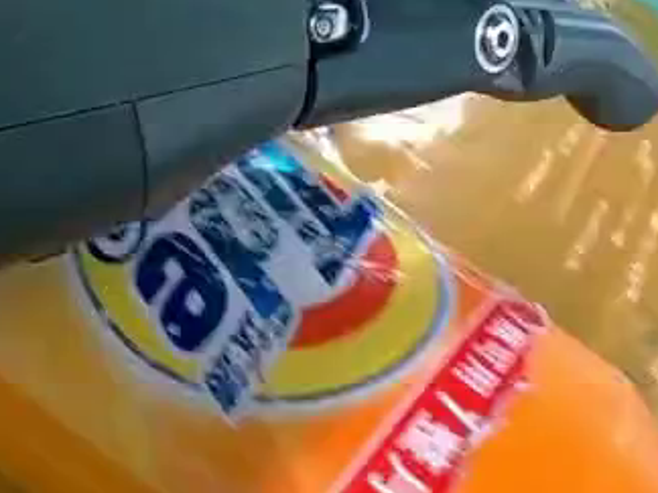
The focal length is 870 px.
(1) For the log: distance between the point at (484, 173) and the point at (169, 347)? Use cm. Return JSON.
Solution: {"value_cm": 14.8}
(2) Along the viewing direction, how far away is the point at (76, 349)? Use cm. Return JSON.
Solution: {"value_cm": 13.4}
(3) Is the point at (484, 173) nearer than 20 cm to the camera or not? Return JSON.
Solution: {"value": false}
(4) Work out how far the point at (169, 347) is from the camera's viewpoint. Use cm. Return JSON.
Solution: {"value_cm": 13.2}
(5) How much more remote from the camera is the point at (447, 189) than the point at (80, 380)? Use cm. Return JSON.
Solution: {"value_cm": 11.5}
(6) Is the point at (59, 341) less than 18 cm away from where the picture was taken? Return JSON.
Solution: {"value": true}
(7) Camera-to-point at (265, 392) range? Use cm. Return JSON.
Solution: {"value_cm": 12.9}
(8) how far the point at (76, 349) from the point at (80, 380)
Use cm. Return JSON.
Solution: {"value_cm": 0.5}
